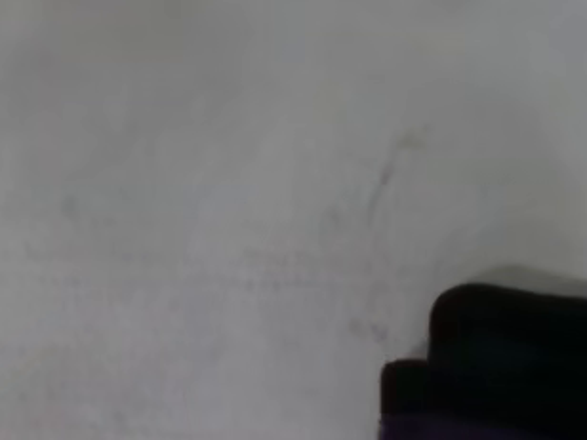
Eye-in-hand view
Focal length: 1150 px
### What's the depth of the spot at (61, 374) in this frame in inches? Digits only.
8.9

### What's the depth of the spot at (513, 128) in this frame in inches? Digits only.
8.4

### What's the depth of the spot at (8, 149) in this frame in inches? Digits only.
9.2

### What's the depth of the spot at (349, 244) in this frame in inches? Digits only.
8.6

